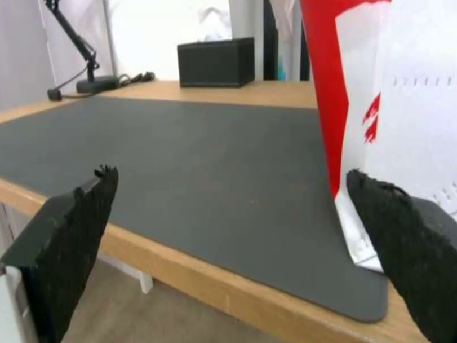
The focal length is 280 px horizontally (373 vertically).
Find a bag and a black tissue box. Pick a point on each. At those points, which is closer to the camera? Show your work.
Bag: at (422, 87), depth ≈ 16.8 cm
Black tissue box: at (214, 61), depth ≈ 78.4 cm
Compare the depths: 16.8 < 78.4
Closer: bag
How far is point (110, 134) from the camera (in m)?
0.541
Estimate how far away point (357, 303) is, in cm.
19.5
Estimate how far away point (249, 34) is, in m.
0.991
